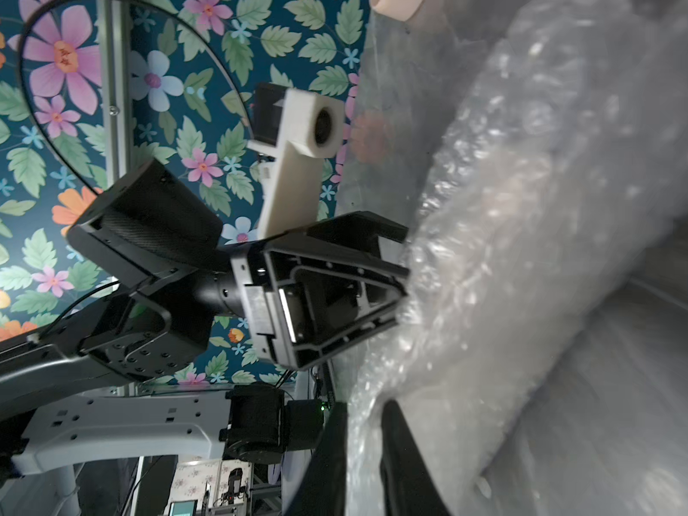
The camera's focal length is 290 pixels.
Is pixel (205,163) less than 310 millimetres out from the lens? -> no
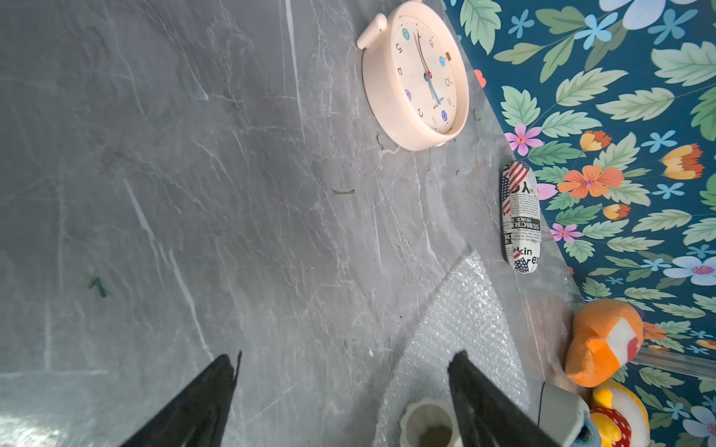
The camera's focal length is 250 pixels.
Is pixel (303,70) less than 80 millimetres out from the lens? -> no
